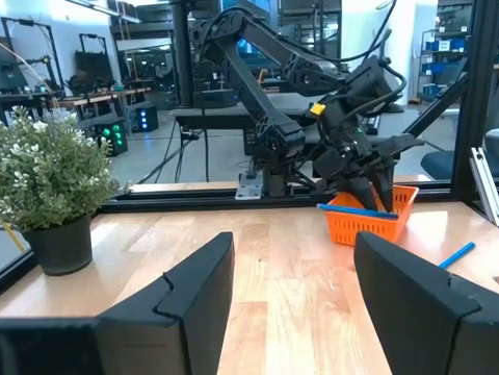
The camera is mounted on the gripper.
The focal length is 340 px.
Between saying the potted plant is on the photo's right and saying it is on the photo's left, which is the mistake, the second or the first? The first.
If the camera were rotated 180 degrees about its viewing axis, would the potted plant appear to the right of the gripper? Yes.
